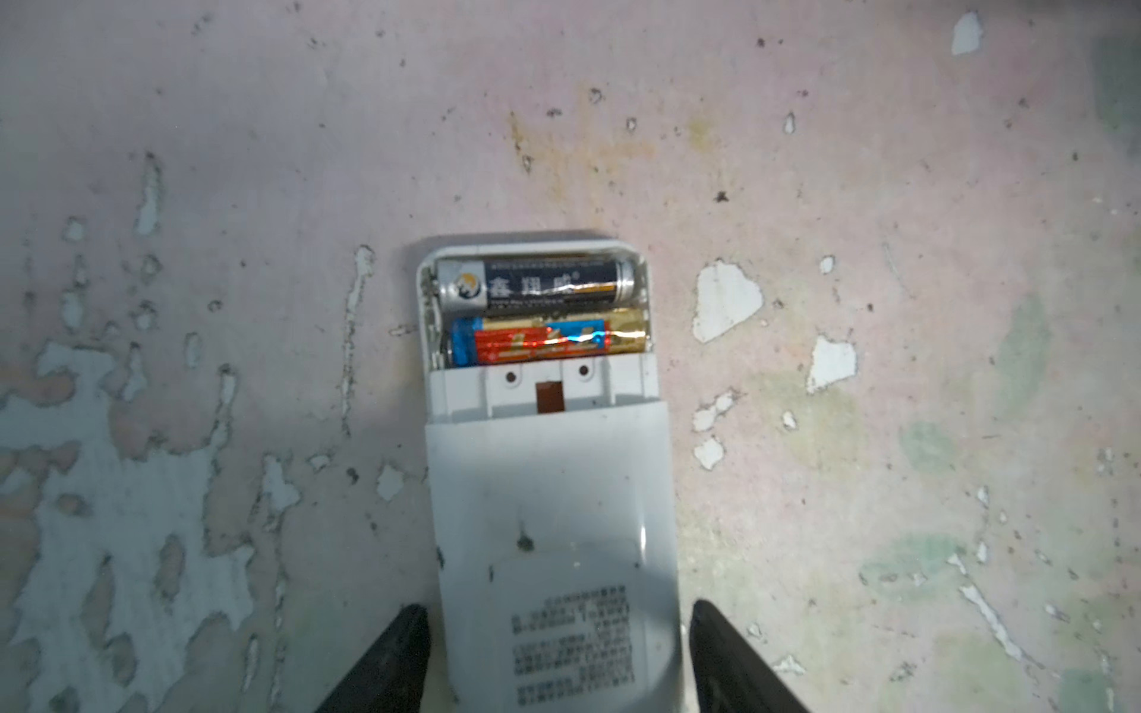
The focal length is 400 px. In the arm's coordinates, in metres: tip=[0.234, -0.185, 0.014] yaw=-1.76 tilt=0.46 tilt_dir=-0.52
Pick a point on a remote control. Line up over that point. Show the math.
Remote control: pixel (550, 494)
Where the gripper would land: (551, 621)
Offset right in the picture ≈ -0.002 m
Offset up in the picture ≈ 0.030 m
Picture right, in the arm's axes = (cos(yaw), sin(yaw)) = (cos(-1.76), sin(-1.76)) = (-0.188, -0.982)
Picture up, in the arm's axes = (-sin(yaw), cos(yaw)) = (0.982, -0.188)
Move = offset right × picture right + offset up × picture up = -0.002 × (-0.188, -0.982) + 0.030 × (0.982, -0.188) = (0.030, -0.004) m
Target = tip + move = (0.234, -0.185) + (0.030, -0.004) = (0.264, -0.189) m
Length of the move = √(0.030² + (-0.004)²) = 0.030 m
Lined up to begin with (within 0.02 m)? 0.030 ≥ 0.02, so no
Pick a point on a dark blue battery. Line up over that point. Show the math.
Dark blue battery: pixel (556, 286)
Where the gripper would land: (551, 621)
Offset right in the picture ≈ 0.000 m
Offset up in the picture ≈ 0.072 m
Picture right, in the arm's axes = (cos(yaw), sin(yaw)) = (cos(-1.76), sin(-1.76)) = (-0.188, -0.982)
Picture up, in the arm's axes = (-sin(yaw), cos(yaw)) = (0.982, -0.188)
Move = offset right × picture right + offset up × picture up = 0.000 × (-0.188, -0.982) + 0.072 × (0.982, -0.188) = (0.071, -0.014) m
Target = tip + move = (0.234, -0.185) + (0.071, -0.014) = (0.305, -0.199) m
Length of the move = √(0.071² + (-0.014)²) = 0.072 m
Lined up to begin with (within 0.02 m)? 0.072 ≥ 0.02, so no
